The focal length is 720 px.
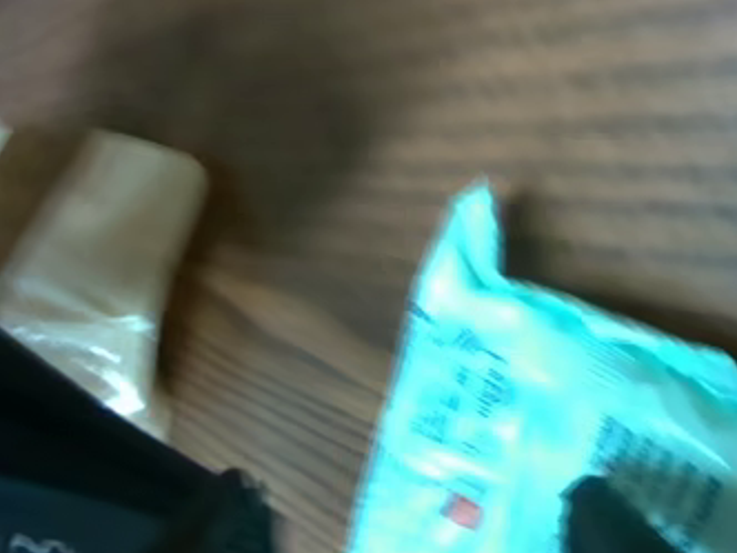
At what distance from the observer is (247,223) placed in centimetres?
19.0

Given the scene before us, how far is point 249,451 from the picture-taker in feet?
0.656

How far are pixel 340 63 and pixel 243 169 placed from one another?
43 millimetres

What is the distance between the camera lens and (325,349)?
17.4 cm

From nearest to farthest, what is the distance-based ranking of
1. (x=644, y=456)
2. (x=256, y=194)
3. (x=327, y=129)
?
(x=644, y=456) < (x=327, y=129) < (x=256, y=194)

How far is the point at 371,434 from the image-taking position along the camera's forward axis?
0.545 feet

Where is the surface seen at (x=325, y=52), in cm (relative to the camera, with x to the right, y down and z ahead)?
(-0.9, -5.1, 16.3)

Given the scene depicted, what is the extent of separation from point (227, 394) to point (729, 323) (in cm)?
13.7

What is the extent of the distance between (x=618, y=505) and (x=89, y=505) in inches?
2.93

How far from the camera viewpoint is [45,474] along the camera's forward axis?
107 mm

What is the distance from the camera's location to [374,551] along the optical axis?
13.0 centimetres

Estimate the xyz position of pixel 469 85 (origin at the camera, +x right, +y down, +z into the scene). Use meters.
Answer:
(0.020, -0.037, 0.137)

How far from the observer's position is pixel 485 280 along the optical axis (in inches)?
4.42

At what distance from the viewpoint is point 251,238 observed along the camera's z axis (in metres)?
0.189

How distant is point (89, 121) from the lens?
24.2 centimetres

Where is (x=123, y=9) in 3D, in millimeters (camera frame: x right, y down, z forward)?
(-74, -81, 222)

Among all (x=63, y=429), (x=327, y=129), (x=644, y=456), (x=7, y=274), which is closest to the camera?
(x=644, y=456)

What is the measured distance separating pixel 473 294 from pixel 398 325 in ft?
0.149

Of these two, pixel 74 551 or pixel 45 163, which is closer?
pixel 74 551

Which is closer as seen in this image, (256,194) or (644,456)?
(644,456)

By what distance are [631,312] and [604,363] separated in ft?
0.079

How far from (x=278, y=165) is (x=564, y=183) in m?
0.079

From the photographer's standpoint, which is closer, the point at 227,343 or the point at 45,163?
the point at 227,343
